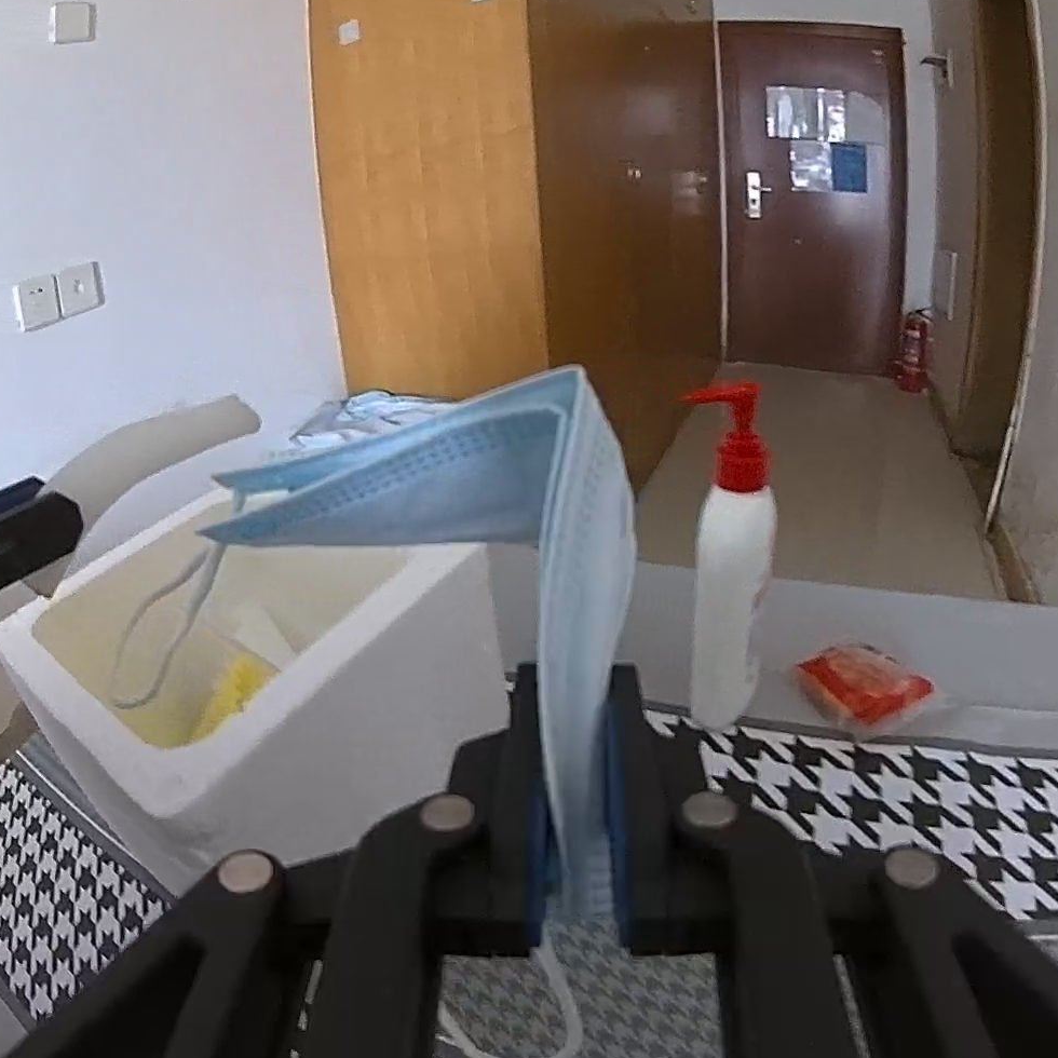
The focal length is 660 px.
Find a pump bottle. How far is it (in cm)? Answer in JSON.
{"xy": [731, 577], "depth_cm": 32.9}
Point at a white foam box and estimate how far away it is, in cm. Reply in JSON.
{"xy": [315, 696], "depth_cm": 19.1}
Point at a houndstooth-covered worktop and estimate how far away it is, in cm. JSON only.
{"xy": [950, 802], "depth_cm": 29.9}
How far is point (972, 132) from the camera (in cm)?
204.1
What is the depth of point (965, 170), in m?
2.217
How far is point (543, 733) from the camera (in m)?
0.091
